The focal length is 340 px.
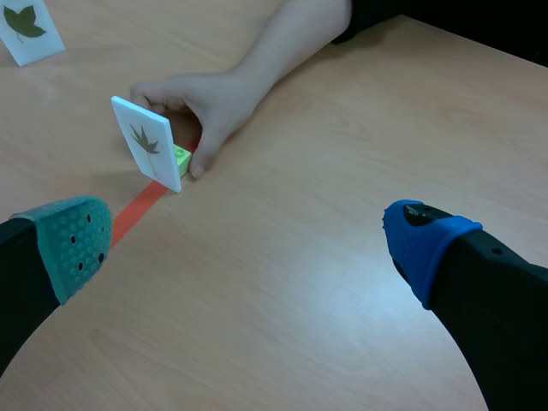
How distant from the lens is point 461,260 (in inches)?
3.26

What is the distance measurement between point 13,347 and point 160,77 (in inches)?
16.55

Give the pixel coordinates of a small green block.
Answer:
[181, 157]

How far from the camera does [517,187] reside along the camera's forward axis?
390mm

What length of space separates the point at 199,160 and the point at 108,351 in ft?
0.632

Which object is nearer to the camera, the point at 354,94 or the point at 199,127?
the point at 199,127

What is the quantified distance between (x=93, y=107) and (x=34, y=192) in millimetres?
126

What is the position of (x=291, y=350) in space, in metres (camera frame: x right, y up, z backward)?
(0.010, -0.123, -0.279)

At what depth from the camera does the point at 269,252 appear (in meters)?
0.323

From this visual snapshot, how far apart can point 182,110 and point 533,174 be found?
426 millimetres

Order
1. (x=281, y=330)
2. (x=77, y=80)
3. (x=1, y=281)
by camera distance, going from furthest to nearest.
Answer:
(x=77, y=80) → (x=281, y=330) → (x=1, y=281)

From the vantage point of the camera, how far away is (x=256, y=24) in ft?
1.699

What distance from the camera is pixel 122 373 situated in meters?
0.260

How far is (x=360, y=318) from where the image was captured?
297mm

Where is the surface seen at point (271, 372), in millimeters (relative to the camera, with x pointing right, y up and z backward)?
(-7, -137, -269)

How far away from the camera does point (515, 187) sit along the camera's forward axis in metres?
0.389

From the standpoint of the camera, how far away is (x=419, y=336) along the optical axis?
11.52 inches

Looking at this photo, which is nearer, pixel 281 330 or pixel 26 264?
pixel 26 264
